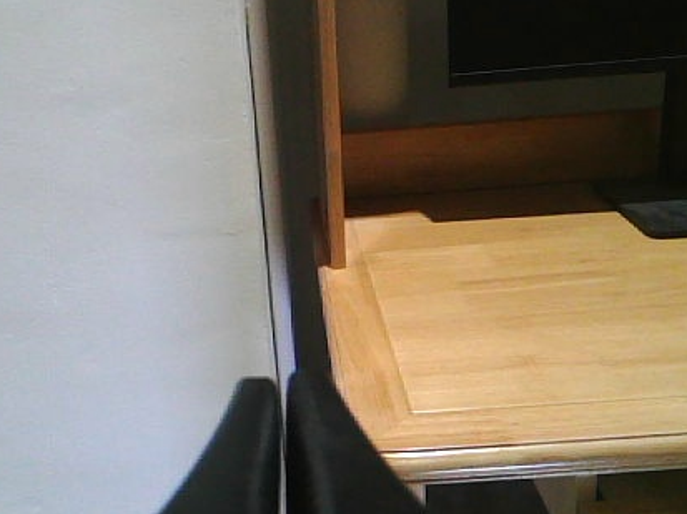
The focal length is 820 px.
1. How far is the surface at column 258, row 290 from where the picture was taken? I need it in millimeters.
787
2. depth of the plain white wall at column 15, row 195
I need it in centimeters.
73.7
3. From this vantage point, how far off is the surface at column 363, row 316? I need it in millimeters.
687
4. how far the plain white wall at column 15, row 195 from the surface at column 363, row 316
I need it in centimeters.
33.8
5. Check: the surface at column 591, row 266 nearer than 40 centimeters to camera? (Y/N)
N.
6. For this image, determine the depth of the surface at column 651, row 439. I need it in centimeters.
51.7
